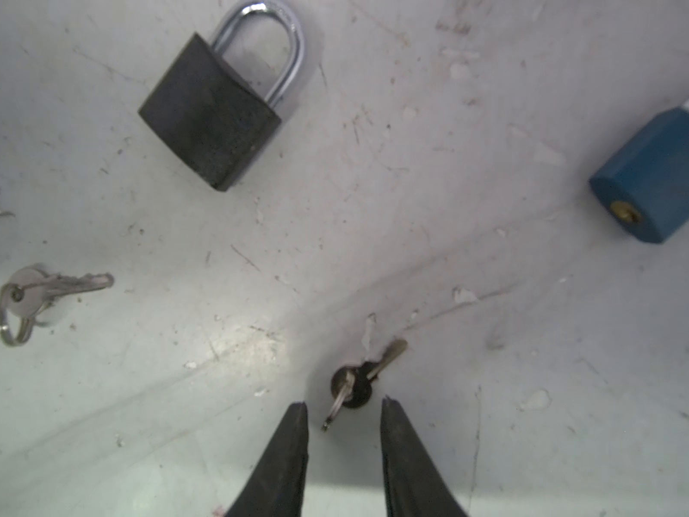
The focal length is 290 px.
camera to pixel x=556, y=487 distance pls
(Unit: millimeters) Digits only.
101

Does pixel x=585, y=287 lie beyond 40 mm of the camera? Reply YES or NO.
YES.

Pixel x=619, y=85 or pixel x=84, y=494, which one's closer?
pixel x=619, y=85

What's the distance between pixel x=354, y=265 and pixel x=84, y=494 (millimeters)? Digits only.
136

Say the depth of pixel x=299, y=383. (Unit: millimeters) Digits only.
102

